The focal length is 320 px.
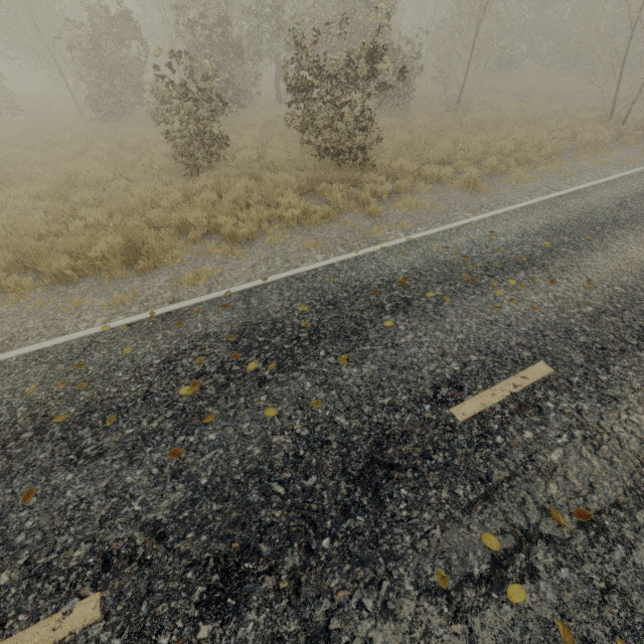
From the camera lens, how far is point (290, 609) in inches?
93.9

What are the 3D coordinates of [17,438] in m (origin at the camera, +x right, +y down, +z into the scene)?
(-3.31, 1.26, 3.50)

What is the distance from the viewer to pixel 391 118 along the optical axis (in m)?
14.0

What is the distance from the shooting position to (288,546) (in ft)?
8.75

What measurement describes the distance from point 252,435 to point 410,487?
1650 mm

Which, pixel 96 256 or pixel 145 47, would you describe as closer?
pixel 96 256

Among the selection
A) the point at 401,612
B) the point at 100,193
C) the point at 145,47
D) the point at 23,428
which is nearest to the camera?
the point at 401,612

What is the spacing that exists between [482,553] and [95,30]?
20.9 metres

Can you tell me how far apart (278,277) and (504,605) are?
4.95 metres

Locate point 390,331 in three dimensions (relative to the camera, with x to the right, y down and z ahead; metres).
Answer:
(0.97, 0.13, 4.52)

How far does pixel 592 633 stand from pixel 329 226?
708 centimetres

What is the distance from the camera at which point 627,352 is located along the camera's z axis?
4.10 meters

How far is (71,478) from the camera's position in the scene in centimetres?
314

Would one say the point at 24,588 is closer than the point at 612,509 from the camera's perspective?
Yes

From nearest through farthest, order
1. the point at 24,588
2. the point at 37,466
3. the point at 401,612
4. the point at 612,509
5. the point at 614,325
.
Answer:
the point at 401,612 → the point at 24,588 → the point at 612,509 → the point at 37,466 → the point at 614,325

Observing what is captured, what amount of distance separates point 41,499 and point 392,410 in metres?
3.52

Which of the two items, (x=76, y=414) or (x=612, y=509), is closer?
(x=612, y=509)

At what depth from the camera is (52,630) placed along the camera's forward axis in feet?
7.64

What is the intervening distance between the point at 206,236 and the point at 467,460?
6680 millimetres

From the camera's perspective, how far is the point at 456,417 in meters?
3.50

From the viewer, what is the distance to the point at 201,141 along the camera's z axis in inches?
359

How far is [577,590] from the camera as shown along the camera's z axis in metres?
2.43

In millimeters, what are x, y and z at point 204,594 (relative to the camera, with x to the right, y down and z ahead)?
(-895, 2077, 2457)
